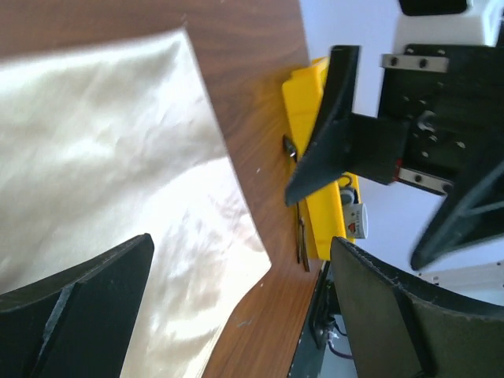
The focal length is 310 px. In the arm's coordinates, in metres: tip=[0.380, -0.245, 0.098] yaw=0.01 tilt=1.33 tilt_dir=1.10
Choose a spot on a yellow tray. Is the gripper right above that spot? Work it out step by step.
Yellow tray: pixel (303, 94)
Going straight down, the gripper lands at: (117, 244)
Gap right in the picture: about 0.286 m
Gap up in the picture: about 0.233 m
Picture right, in the arm's axes = (cos(yaw), sin(yaw)) = (cos(0.01), sin(0.01)) = (1.000, 0.010)
Picture up, in the arm's axes = (-sin(yaw), cos(yaw)) = (-0.010, 1.000)
Move = gap right * picture right + gap up * picture up = 0.286 * (1.000, 0.010) + 0.233 * (-0.010, 1.000) = (0.284, 0.236) m
New position = tip + move = (0.380, -0.245) + (0.284, 0.236) = (0.664, -0.009) m
Distance to move = sqrt(0.284^2 + 0.236^2) = 0.369 m
Lined up (within 0.02 m)? 0.369 >= 0.02, so no
